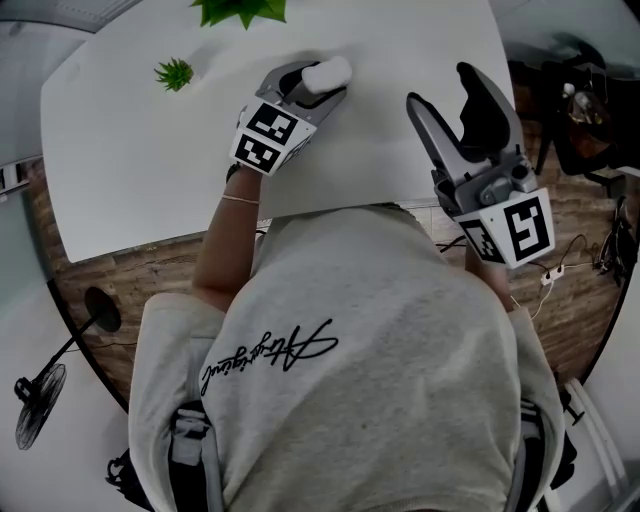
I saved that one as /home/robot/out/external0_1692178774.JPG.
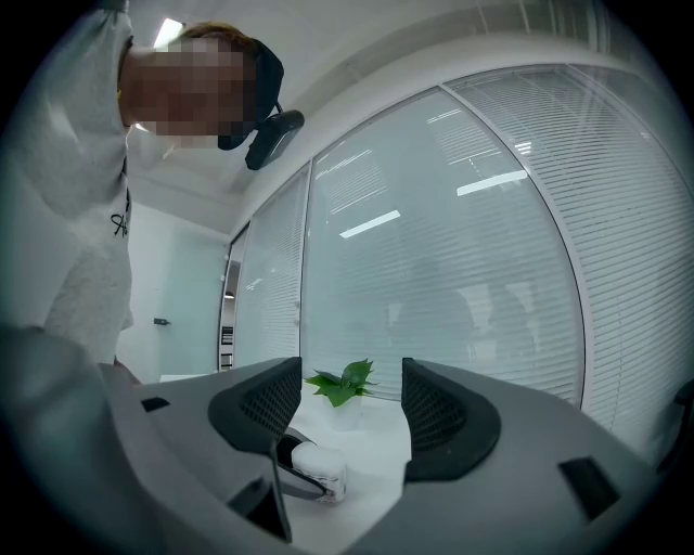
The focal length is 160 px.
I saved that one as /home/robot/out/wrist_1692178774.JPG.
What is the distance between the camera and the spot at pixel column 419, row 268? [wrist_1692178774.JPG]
51.2 cm

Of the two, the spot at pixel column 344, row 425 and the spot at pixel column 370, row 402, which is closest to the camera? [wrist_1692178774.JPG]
The spot at pixel column 344, row 425

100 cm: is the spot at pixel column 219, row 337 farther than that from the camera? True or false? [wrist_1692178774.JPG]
True

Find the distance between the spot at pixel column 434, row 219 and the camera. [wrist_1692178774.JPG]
50.5 cm

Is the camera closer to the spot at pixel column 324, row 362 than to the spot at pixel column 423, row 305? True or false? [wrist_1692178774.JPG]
False

